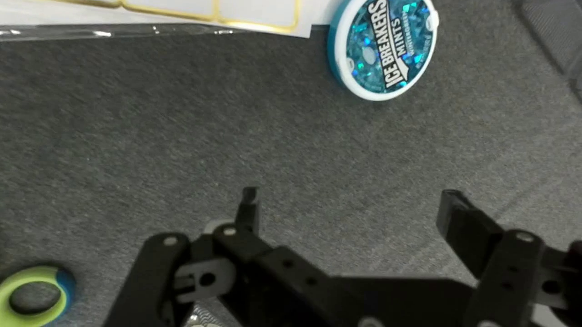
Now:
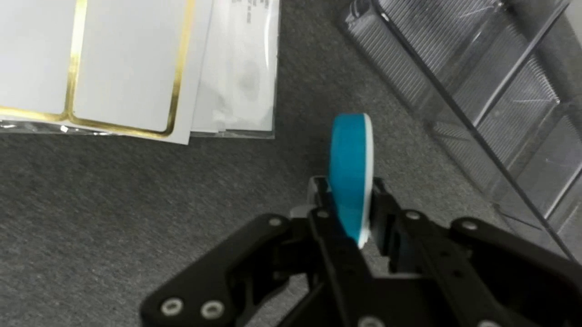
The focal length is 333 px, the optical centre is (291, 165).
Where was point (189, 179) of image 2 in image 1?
[310, 71]
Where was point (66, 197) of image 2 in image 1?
[218, 92]
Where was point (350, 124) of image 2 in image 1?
out of view
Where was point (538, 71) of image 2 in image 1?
out of view
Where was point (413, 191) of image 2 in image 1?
[498, 74]
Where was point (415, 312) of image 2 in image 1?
on the gripper
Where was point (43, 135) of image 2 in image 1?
[197, 35]
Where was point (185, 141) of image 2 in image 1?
[307, 35]
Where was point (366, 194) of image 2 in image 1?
moved
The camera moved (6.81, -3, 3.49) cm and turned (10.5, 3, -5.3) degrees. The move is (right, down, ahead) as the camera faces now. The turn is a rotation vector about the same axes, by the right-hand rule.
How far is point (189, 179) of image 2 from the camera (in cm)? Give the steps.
Match in image 1: (310, 71)
Lens distortion: small
With the camera's turn undone = (310, 71) rotated by (-10.5, -3, 5.3) degrees = (298, 136)
Disparity in x = 298 - 189 = 109 px
Pixels from centre = 298 - 291 = 7 px
Depth = (focal length * move right - pixels from centre * move ahead) / disparity = (333 * 6.81 - 7 * 3.49) / 109 = (2267.73 - 24.43) / 109 = 2243.3 / 109 = 20.6 cm
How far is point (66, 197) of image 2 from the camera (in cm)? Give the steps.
Match in image 1: (218, 92)
Lens distortion: small
With the camera's turn undone = (218, 92) rotated by (-10.5, -3, 5.3) degrees = (206, 146)
Disparity in x = 206 - 66 = 140 px
Pixels from centre = 206 - 291 = -85 px
Depth = (focal length * move right - pixels from centre * move ahead) / disparity = (333 * 6.81 - (-85) * 3.49) / 140 = (2267.73 - (-296.65)) / 140 = 2564.38 / 140 = 18.3 cm
